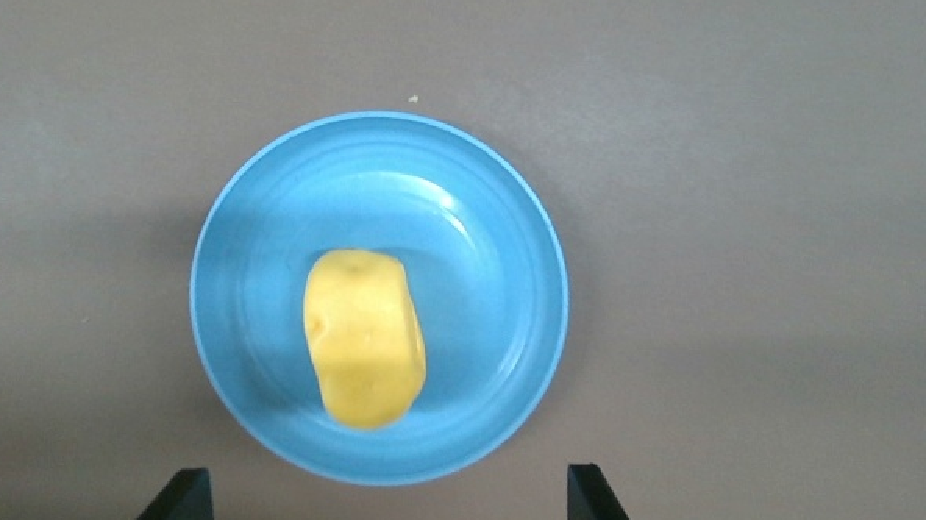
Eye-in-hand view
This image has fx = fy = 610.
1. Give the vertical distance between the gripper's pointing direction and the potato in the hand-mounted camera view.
The potato is 0.7 cm up.
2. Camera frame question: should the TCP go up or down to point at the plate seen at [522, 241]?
Move the hand up.
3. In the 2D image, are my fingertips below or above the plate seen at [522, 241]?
The fingertips appear below the plate seen at [522, 241] in the 2D image.
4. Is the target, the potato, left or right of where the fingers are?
I'm going with left.
